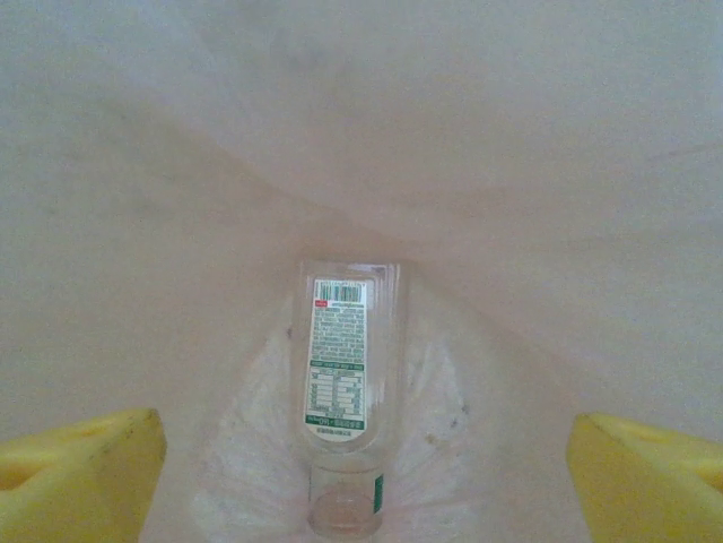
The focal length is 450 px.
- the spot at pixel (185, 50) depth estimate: 30.2 centimetres
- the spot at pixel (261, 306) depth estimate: 28.4 centimetres
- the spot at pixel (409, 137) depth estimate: 30.6 centimetres
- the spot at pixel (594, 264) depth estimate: 30.4 centimetres
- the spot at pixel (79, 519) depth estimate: 6.9 centimetres
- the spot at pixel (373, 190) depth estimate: 29.9 centimetres
